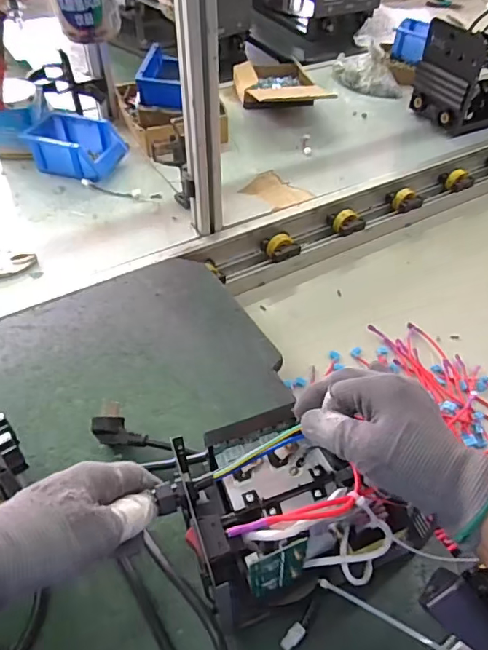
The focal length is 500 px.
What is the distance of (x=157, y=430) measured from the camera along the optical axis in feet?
1.89

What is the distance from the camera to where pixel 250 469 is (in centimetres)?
39.5

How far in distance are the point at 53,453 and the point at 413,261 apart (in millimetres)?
700

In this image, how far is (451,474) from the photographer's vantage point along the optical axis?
0.971 feet

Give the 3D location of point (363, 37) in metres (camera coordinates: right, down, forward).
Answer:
(0.302, -0.722, 1.240)

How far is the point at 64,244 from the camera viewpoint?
801mm

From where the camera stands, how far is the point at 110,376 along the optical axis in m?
0.63

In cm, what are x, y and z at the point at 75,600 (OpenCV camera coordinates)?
(-15.3, 25.0, 45.6)

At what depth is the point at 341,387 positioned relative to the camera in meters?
0.35

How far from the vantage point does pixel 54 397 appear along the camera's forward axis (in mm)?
605

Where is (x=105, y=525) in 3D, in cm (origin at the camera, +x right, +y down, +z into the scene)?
(-8.3, 12.0, 29.9)

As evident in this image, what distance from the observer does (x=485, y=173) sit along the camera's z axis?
1064 millimetres

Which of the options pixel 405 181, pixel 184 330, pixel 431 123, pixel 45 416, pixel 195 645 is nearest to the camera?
pixel 195 645

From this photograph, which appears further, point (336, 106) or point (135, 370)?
point (336, 106)

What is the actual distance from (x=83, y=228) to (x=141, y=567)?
1.805 ft

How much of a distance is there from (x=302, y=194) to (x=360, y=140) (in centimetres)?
27.1

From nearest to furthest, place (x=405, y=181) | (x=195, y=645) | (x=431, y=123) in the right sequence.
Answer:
(x=195, y=645), (x=405, y=181), (x=431, y=123)

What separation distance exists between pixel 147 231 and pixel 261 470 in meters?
0.54

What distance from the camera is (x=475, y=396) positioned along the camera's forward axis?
0.69m

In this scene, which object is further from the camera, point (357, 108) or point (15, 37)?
point (15, 37)

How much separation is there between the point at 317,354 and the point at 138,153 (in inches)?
20.96

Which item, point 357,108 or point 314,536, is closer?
point 314,536

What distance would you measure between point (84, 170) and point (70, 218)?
10.9cm
